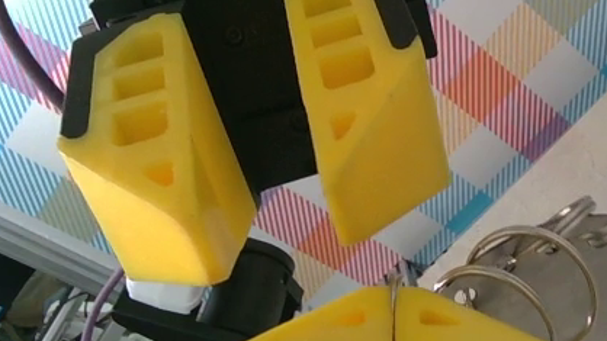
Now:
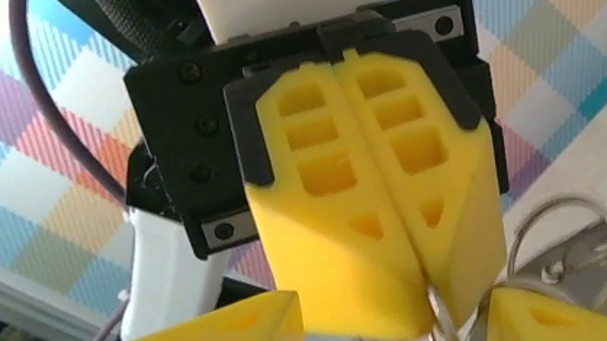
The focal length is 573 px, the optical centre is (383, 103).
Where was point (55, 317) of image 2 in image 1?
[80, 263]
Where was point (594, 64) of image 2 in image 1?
out of view
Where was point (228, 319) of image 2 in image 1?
on the gripper
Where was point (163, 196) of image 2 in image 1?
hidden
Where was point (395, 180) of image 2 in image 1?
moved
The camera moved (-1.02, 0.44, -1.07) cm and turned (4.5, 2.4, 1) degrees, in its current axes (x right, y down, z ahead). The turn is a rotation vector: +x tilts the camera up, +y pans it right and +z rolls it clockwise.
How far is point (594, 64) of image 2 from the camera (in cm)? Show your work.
Same point in image 1: out of view, so can't triangulate
Depth by eye ~ 86.4 cm
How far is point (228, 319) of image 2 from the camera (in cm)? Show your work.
Same point in image 1: it moves with the camera, so can't triangulate
Depth by eye ~ 8.0 cm
